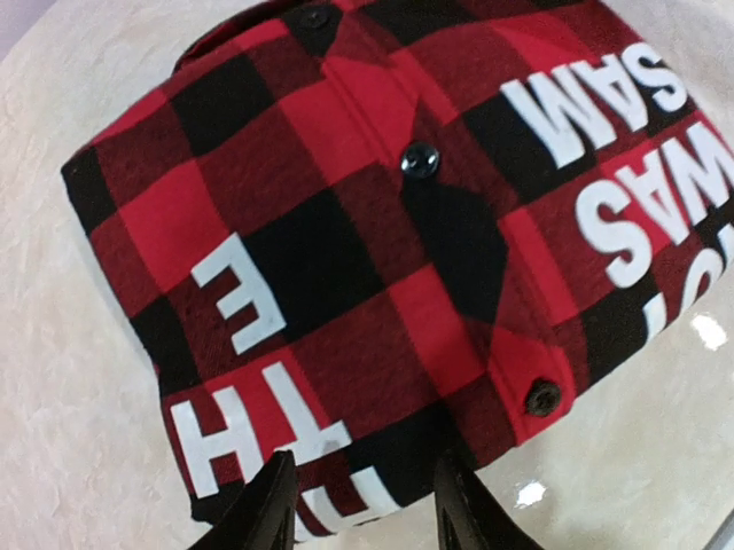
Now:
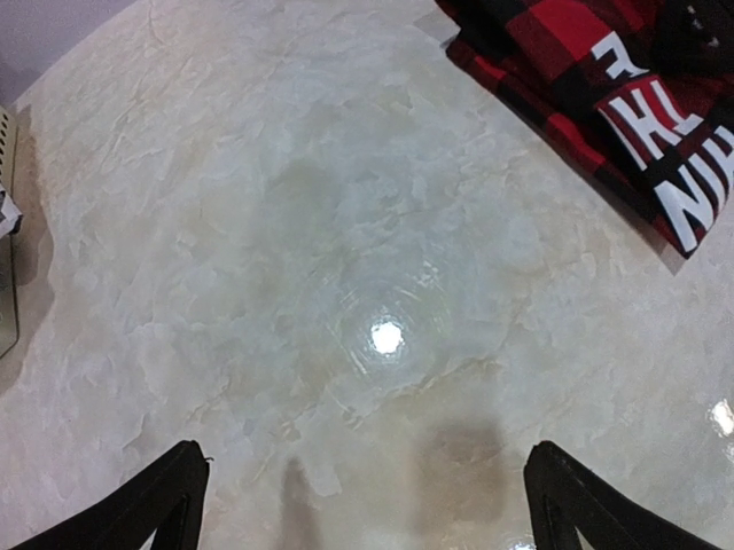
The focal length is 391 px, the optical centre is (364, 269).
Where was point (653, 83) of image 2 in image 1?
moved
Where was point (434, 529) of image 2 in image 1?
out of view
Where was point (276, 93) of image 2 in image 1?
hidden
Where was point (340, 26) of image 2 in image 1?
[147, 66]
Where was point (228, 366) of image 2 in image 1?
[98, 440]
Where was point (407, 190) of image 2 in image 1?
hidden
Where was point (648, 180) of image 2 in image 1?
moved
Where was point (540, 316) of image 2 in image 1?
hidden
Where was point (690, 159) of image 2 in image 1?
moved
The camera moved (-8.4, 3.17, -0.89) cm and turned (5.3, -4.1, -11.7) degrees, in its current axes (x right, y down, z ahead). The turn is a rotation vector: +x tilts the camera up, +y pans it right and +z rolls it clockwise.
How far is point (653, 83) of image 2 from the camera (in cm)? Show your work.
In image 1: it moved, so can't triangulate
Depth ≈ 15.6 cm
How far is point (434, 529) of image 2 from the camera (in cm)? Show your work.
In image 1: out of view, so can't triangulate
Depth ≈ 13.7 cm
